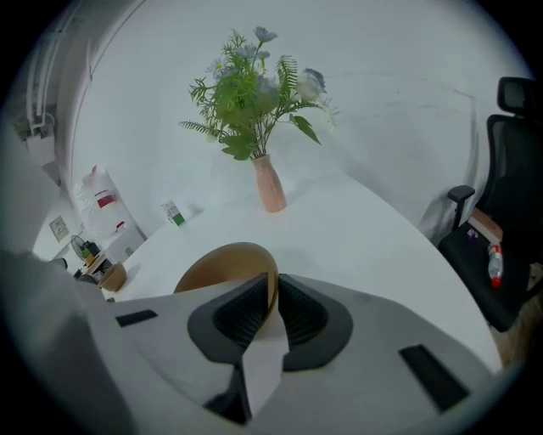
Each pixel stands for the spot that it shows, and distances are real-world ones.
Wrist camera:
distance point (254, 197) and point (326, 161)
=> About 26.6 cm, straight-line.
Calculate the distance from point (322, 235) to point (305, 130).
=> Close to 16.1 cm.
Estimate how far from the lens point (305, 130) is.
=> Somewhere near 16.2 cm.
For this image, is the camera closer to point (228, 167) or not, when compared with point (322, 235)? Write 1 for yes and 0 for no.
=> 0
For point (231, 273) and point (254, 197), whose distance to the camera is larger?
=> Point (254, 197).
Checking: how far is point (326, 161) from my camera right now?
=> Maybe 37.4 cm.
